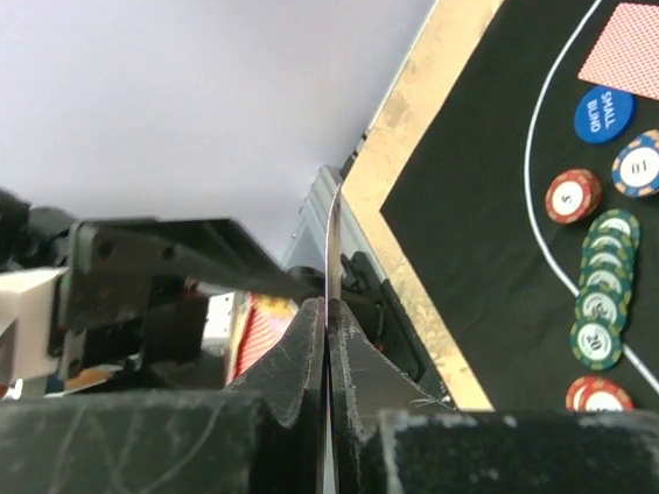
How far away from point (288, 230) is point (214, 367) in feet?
1.866

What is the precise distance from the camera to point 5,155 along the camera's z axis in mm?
667

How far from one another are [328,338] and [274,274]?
7.33 inches

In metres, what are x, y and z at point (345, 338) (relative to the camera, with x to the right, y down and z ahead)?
(0.003, 0.020, 0.108)

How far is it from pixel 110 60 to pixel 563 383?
612mm

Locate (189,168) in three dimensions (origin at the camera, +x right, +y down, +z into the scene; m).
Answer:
(-0.207, -0.117, 0.751)

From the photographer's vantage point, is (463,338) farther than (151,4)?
No

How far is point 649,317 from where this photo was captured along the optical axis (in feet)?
1.132

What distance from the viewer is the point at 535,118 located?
455 millimetres

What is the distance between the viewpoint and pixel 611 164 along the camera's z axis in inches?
15.17

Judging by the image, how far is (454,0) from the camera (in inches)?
23.00

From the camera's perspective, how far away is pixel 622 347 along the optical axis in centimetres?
35.6

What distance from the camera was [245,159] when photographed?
765 millimetres

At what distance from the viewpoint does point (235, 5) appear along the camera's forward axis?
61.6cm

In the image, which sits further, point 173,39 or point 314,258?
point 314,258

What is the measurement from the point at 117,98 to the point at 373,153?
34.4cm

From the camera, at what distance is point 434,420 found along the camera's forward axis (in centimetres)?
3.3

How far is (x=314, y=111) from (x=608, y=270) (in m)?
0.489

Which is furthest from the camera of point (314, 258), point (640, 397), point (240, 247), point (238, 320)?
point (314, 258)

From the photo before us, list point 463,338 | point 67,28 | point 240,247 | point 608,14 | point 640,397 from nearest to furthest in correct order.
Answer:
point 240,247
point 640,397
point 608,14
point 463,338
point 67,28

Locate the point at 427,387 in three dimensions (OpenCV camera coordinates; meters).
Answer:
(0.102, 0.146, 0.526)

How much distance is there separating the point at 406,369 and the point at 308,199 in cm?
37.4

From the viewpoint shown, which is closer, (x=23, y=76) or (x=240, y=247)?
(x=240, y=247)
